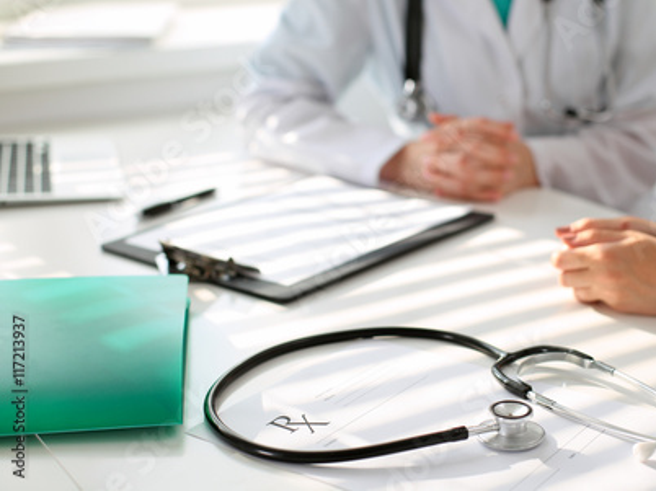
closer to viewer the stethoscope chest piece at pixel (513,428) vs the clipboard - the stethoscope chest piece
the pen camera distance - 5.0 feet
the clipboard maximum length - 1.2 feet
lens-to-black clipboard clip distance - 4.4 feet
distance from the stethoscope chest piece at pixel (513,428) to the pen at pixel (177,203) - 1.8 feet
